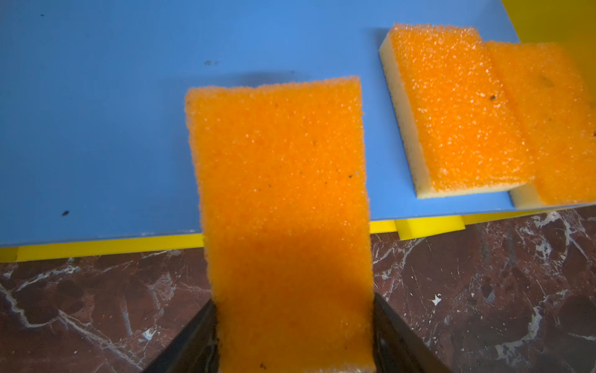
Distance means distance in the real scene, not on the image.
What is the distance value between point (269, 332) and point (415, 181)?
118 millimetres

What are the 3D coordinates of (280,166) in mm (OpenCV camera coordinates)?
(-6, -7, 81)

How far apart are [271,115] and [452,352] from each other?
328 mm

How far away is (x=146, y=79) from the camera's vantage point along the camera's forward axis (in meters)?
0.137

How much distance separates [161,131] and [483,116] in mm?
204

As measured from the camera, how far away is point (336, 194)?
0.276ft

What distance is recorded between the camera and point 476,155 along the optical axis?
12.6cm

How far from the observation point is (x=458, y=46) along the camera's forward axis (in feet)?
0.493

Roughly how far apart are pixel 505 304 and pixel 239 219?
0.370m

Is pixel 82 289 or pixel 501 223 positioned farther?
pixel 501 223

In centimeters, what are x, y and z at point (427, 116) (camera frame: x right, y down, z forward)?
(8.1, -4.0, 13.0)

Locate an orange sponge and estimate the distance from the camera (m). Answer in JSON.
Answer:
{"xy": [280, 180], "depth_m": 0.081}

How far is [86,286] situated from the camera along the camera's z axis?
0.726ft

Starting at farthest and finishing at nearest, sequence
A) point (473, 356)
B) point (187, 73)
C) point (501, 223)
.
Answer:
1. point (501, 223)
2. point (473, 356)
3. point (187, 73)

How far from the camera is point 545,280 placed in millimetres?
284

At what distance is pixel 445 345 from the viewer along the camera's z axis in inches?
9.69

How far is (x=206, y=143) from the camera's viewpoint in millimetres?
78

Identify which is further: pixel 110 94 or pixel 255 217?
pixel 110 94
